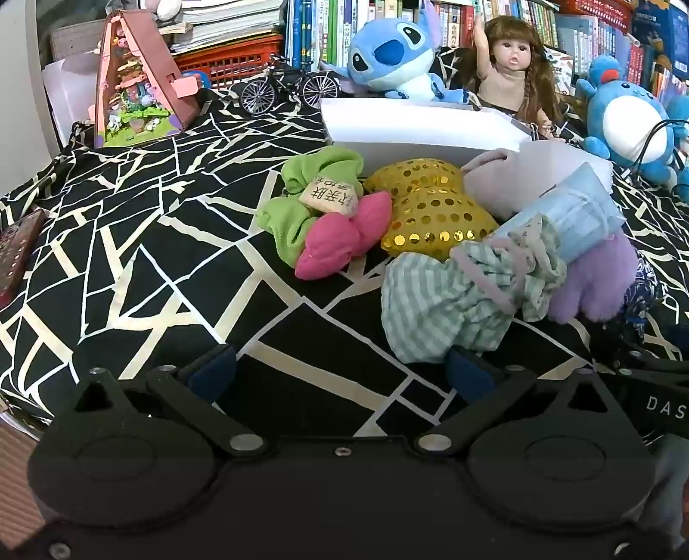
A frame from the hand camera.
Determine the additional camera distance of the spot at pixel (x=565, y=50) over the spot at pixel (x=287, y=291). Give it in cm. Number only.
27.1
Determine the additional camera distance of the spot at pixel (x=196, y=71) over the spot at pixel (x=466, y=132). Give it in cm. Number only.
6.7
Determine the additional camera distance of the spot at pixel (x=332, y=288) over the spot at pixel (x=369, y=365). Give it in cm. Number only.
3.8
Depth estimate for the spot at pixel (x=563, y=188), please. Give it in cm. Number only.
14.4
Kindly provide the distance between the spot at pixel (x=287, y=291) and the spot at pixel (x=369, y=365). Give it in cm. Number only.
6.7
how far apart the spot at pixel (x=466, y=132) and the spot at pixel (x=332, y=288)
Give it in cm. Number only.
36.4
